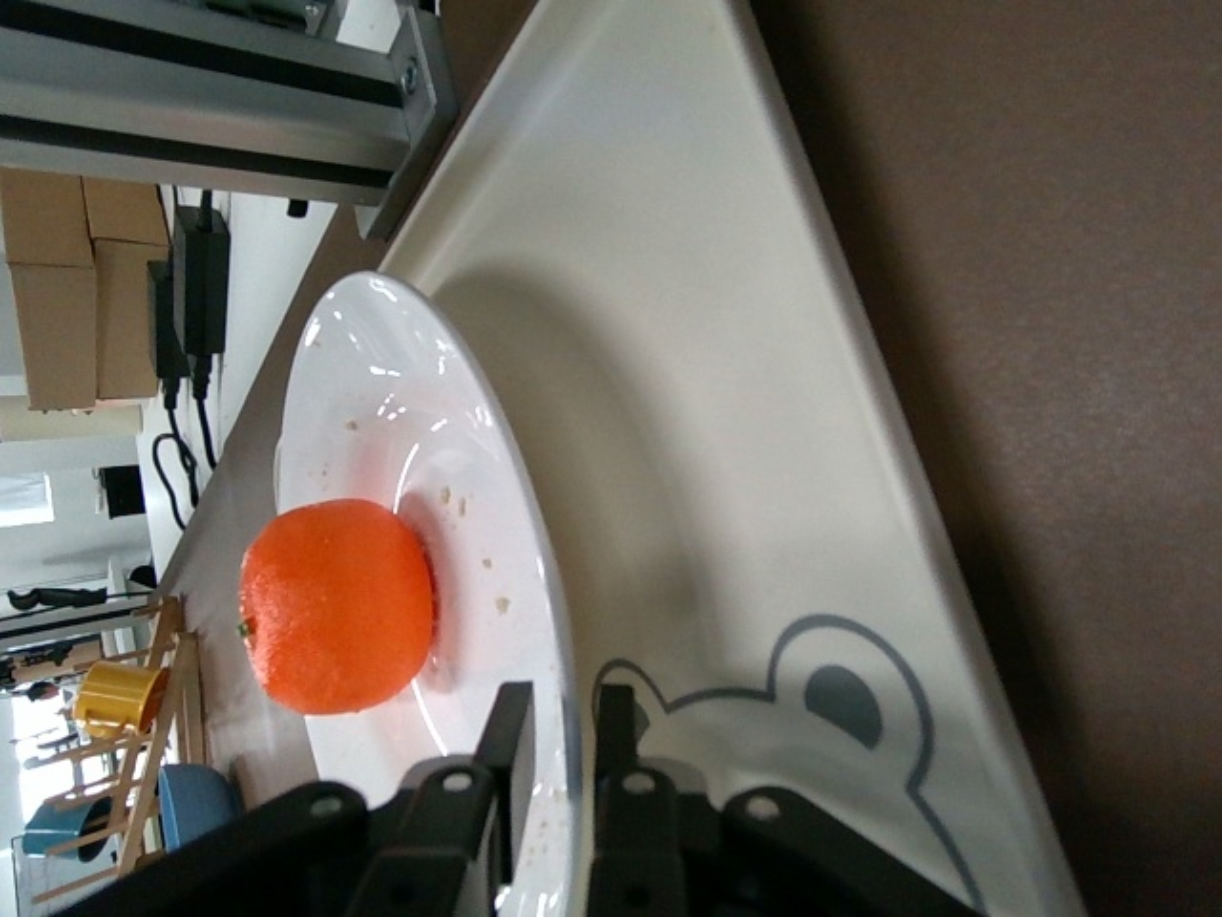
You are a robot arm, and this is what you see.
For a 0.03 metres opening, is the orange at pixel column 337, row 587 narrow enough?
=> no
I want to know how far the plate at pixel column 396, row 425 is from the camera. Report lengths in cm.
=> 25.1 centimetres
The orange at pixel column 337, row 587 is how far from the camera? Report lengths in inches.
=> 9.5 inches
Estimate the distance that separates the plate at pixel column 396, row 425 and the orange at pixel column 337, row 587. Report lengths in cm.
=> 5.7 centimetres
